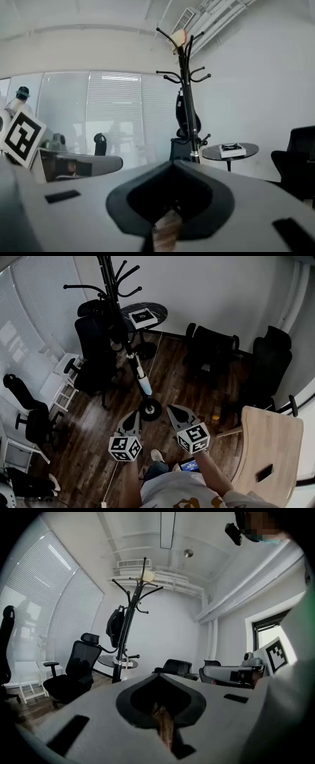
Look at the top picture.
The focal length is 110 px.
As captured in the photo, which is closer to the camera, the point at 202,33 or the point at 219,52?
the point at 202,33

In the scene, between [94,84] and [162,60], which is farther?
[162,60]

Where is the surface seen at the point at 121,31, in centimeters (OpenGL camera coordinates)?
(-98.2, 225.6, -191.9)

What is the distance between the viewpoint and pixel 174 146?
1.635 m

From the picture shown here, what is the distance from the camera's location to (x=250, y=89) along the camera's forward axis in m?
1.176

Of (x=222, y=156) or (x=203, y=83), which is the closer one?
(x=222, y=156)

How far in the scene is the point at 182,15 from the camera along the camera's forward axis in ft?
3.796

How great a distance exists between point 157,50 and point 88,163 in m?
2.771

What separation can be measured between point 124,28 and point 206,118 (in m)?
2.896

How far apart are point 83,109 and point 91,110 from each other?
0.546ft

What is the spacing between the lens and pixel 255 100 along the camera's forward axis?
1123 mm

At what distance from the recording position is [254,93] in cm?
113.5

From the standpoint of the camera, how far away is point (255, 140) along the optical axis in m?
1.216

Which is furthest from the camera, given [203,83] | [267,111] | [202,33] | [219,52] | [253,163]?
[203,83]

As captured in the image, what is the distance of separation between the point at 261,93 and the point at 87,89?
2940mm

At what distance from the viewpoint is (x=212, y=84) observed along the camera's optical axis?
191.1cm

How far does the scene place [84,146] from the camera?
175.9 cm

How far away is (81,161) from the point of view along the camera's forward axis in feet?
0.443

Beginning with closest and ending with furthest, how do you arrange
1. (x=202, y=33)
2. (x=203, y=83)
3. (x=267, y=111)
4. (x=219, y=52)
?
(x=202, y=33)
(x=267, y=111)
(x=219, y=52)
(x=203, y=83)

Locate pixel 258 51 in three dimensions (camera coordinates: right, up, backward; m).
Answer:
(1.470, 1.055, -0.879)

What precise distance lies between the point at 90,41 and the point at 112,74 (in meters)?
1.043

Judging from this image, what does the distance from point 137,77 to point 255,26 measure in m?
2.389

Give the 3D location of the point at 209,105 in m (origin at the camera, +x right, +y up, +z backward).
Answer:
(1.128, 0.417, -2.064)
